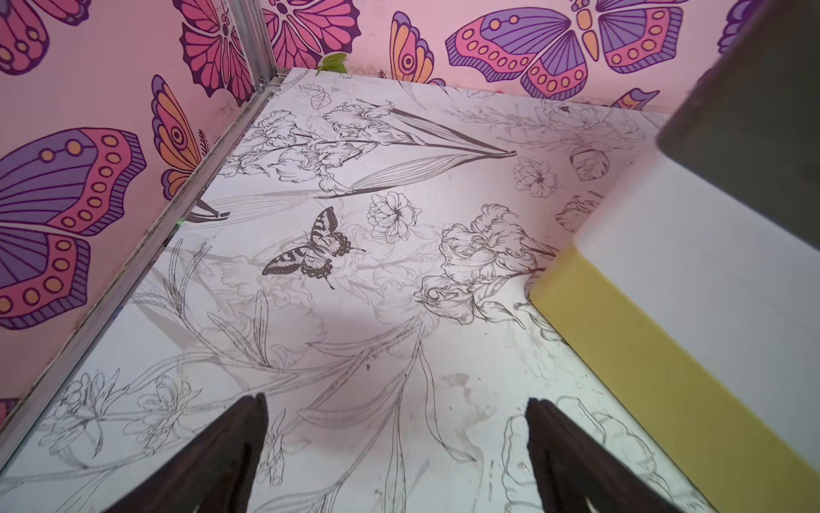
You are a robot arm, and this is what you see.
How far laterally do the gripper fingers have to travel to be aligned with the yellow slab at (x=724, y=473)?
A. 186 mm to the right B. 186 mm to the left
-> A
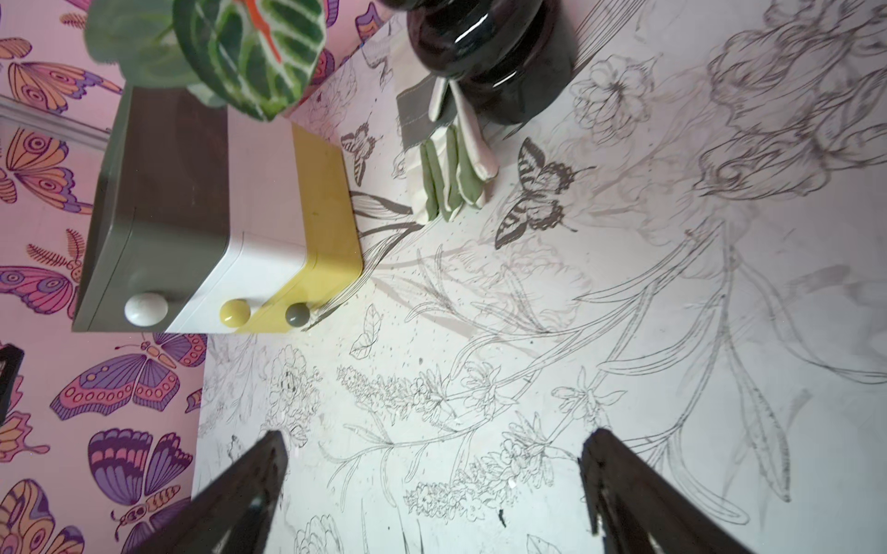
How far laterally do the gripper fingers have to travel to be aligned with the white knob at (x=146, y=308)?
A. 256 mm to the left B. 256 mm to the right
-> A
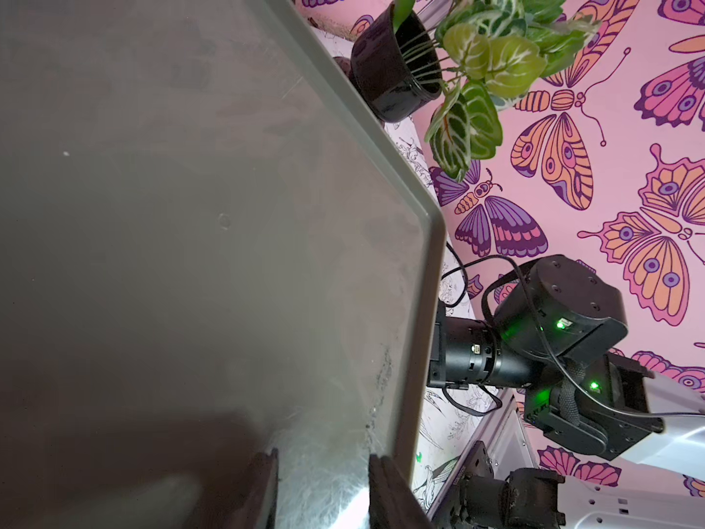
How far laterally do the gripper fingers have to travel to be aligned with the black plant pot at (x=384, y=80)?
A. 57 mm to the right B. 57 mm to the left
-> A
